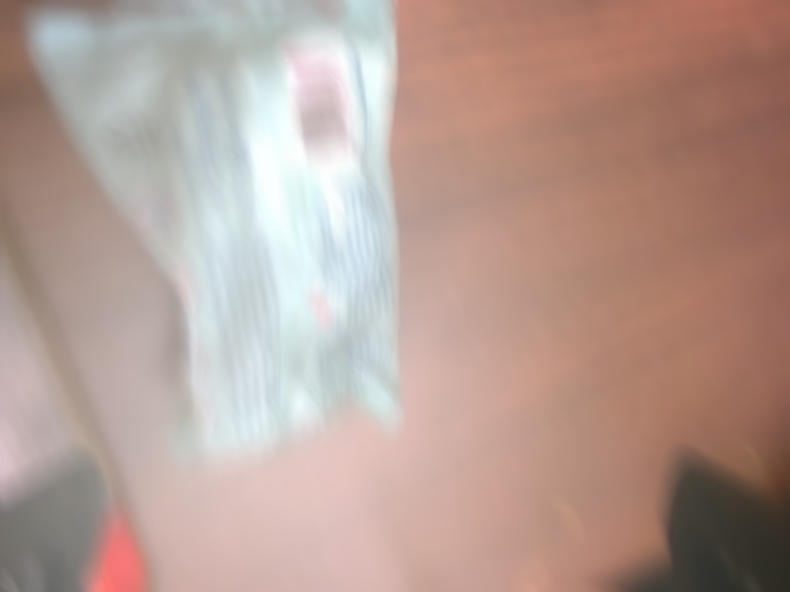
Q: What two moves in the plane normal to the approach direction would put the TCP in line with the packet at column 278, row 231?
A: 2.6 centimetres left, 2.6 centimetres up
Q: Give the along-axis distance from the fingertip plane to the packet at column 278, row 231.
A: 6.4 centimetres
